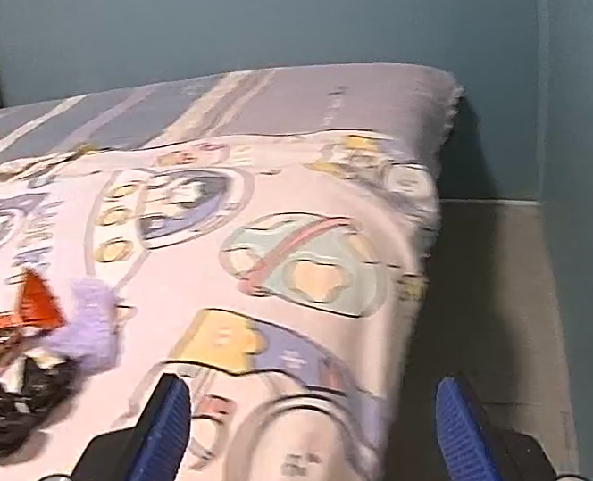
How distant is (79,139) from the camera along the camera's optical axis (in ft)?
4.385

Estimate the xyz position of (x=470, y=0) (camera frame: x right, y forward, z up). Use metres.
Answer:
(0.495, 1.419, 0.694)

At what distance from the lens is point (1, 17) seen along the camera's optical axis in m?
1.875

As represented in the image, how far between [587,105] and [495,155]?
2.312 ft

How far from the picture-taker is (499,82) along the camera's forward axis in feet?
4.970

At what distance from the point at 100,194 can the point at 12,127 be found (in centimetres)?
111.0

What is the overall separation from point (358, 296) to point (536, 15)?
4.097ft

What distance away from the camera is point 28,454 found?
0.384 m

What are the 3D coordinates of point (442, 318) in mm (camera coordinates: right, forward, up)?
(348, 1274, -186)

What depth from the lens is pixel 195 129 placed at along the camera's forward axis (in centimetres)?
121.8

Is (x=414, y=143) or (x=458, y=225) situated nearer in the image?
(x=414, y=143)

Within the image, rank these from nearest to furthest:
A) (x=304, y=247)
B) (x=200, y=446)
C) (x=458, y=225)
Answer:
(x=200, y=446), (x=304, y=247), (x=458, y=225)

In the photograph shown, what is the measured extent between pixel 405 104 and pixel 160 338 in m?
0.885

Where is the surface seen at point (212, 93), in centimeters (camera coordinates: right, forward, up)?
(-24.2, 151.9, 42.0)

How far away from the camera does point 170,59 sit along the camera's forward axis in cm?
178.8

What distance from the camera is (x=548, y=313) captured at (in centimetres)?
120.2

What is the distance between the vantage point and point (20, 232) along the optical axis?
0.778 meters

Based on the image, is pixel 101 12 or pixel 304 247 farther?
pixel 101 12

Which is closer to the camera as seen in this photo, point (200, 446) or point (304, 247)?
point (200, 446)

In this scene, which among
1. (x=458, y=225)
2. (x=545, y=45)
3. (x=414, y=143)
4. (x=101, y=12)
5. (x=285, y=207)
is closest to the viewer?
(x=285, y=207)

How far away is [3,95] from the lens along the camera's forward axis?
2067mm

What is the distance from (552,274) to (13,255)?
124.0 centimetres

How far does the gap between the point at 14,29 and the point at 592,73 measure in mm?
2037
